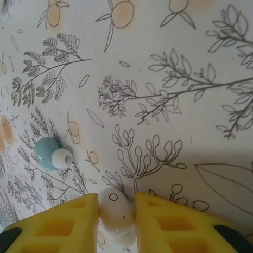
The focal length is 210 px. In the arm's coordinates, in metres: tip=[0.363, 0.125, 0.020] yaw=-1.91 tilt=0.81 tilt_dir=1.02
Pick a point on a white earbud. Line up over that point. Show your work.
White earbud: pixel (115, 210)
Where the gripper would land: (116, 203)
Gap right in the image ≈ 0.002 m
Gap up in the image ≈ 0.000 m
Image right, in the arm's axes = (cos(yaw), sin(yaw)) = (cos(-1.91), sin(-1.91)) = (-0.333, -0.943)
Image up, in the arm's axes = (-sin(yaw), cos(yaw)) = (0.943, -0.333)
Move = gap right * image right + gap up * image up = 0.002 * (-0.333, -0.943) + 0.000 * (0.943, -0.333) = (-0.001, -0.002) m
New position = tip + move = (0.363, 0.125) + (-0.001, -0.002) = (0.362, 0.123) m
Length of the move = sqrt((-0.001)^2 + (-0.002)^2) = 0.002 m
Lined up before moving (within 0.02 m)? 0.002 < 0.02, so yes
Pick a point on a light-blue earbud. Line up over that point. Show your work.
Light-blue earbud: pixel (54, 154)
Where the gripper would land: (116, 203)
Gap right in the image ≈ -0.050 m
Gap up in the image ≈ 0.009 m
Image right, in the arm's axes = (cos(yaw), sin(yaw)) = (cos(-1.91), sin(-1.91)) = (-0.333, -0.943)
Image up, in the arm's axes = (-sin(yaw), cos(yaw)) = (0.943, -0.333)
Move = gap right * image right + gap up * image up = -0.050 * (-0.333, -0.943) + 0.009 * (0.943, -0.333) = (0.025, 0.044) m
New position = tip + move = (0.363, 0.125) + (0.025, 0.044) = (0.388, 0.169) m
Length of the move = sqrt(0.025^2 + 0.044^2) = 0.051 m
Lined up before moving (within 0.02 m)? 0.051 >= 0.02, so no
